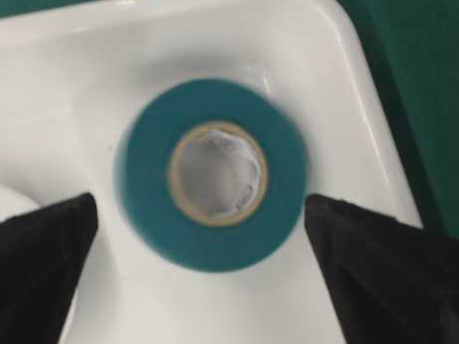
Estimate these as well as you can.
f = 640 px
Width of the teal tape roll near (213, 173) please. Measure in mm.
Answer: 70 millimeters
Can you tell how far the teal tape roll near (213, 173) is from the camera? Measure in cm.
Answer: 25.7 centimeters
